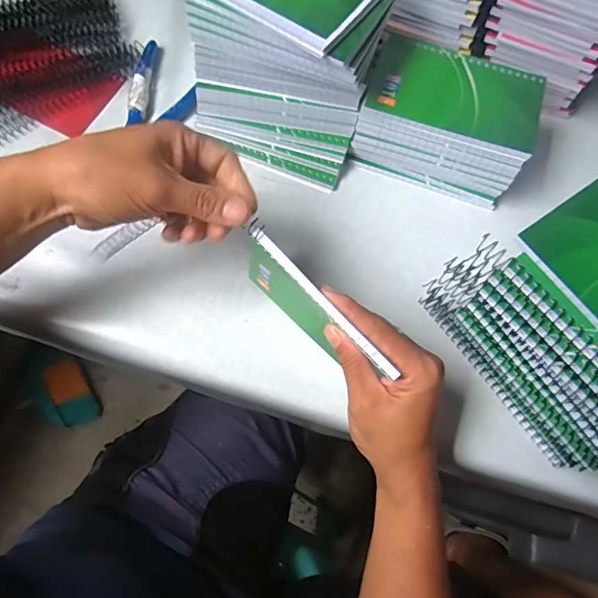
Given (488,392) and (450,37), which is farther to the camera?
(450,37)

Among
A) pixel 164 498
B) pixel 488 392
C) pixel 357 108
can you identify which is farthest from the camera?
pixel 164 498

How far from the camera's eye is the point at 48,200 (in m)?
0.257

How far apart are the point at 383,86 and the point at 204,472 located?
1.235 feet

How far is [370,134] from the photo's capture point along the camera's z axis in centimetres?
37.8

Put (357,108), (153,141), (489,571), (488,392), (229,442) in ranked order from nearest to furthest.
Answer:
(153,141)
(488,392)
(357,108)
(229,442)
(489,571)

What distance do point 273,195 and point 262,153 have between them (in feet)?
0.136

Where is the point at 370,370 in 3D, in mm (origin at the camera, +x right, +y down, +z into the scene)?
(45, 45, 288)

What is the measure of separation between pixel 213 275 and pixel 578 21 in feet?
1.086

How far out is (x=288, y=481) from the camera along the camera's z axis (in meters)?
0.495

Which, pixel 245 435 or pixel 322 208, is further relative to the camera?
pixel 245 435

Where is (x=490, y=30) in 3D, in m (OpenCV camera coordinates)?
(0.156, -0.217, 0.390)

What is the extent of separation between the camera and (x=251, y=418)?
491 mm

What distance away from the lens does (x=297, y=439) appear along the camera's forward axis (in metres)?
0.540

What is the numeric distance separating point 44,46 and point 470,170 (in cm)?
39.7

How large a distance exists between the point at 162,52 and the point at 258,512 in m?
0.457

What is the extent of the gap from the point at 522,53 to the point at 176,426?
1.528 ft

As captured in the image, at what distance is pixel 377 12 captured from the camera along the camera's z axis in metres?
0.338

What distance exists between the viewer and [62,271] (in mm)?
362

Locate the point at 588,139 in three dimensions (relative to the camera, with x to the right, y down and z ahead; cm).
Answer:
(26.5, -14.5, 43.6)

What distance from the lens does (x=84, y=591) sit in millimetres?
243

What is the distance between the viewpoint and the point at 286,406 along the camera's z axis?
1.112ft

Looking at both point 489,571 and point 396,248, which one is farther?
point 489,571
